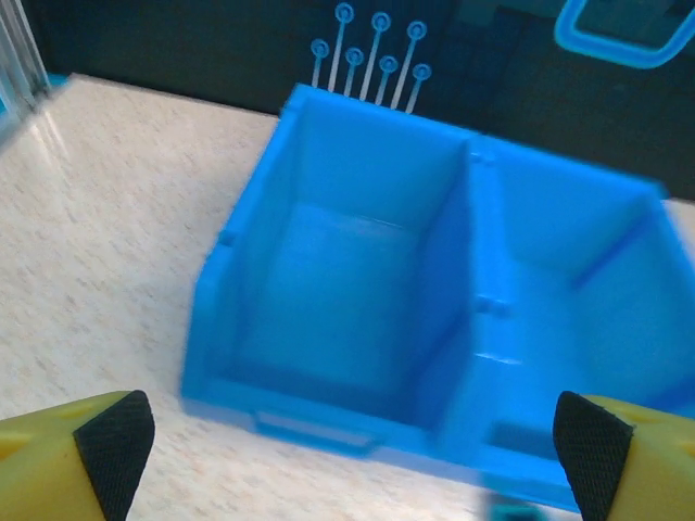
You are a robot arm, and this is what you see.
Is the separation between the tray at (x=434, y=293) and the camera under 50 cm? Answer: Yep
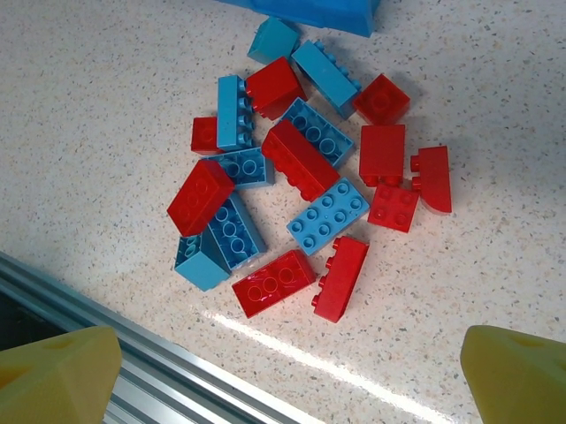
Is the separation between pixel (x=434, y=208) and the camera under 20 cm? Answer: Nope
